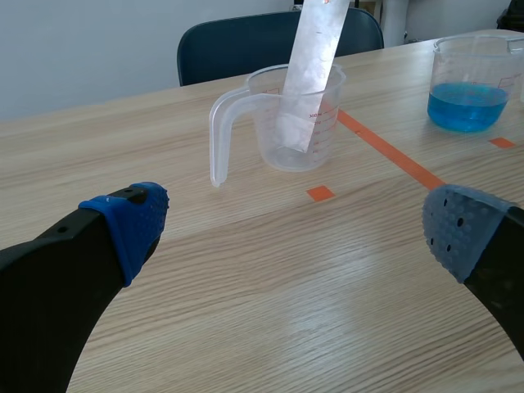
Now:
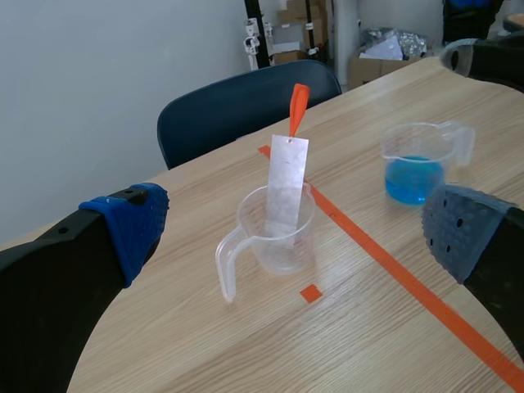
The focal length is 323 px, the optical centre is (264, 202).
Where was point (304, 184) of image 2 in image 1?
[335, 65]
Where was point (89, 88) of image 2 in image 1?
[122, 27]
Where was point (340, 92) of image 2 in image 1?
[382, 47]
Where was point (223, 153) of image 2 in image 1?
[244, 78]
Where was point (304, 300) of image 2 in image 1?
[309, 199]
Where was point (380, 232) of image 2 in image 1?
[416, 151]
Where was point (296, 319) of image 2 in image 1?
[297, 214]
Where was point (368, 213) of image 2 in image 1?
[403, 134]
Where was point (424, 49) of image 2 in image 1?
hidden
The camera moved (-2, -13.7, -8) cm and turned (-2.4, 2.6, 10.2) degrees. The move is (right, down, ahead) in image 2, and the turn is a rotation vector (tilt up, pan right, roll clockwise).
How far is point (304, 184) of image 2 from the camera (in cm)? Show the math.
Match in image 1: (335, 65)
Lens distortion: small
Corrected for the turn = (335, 65) rotated by (2.4, -2.6, -10.2) degrees = (294, 41)
Disparity in y = 41 - 184 = -143 px
Pixels from centre = 41 - 202 = -161 px
Depth = (focal length × move down - pixels from centre × move ahead) / disparity = (323 × (-13.7) - (-161) × (-8)) / (-143) = (-4425.1 - 1288) / (-143) = -5713.1 / (-143) = 40.0 cm
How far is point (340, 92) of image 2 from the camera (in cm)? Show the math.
Match in image 1: (382, 47)
Lens distortion: small
Corrected for the turn = (382, 47) rotated by (2.4, -2.6, -10.2) degrees = (338, 15)
Disparity in y = 15 - 92 = -77 px
Pixels from centre = 15 - 202 = -187 px
Depth = (focal length × move down - pixels from centre × move ahead) / disparity = (323 × (-13.7) - (-187) × (-8)) / (-77) = (-4425.1 - 1496) / (-77) = -5921.1 / (-77) = 76.9 cm
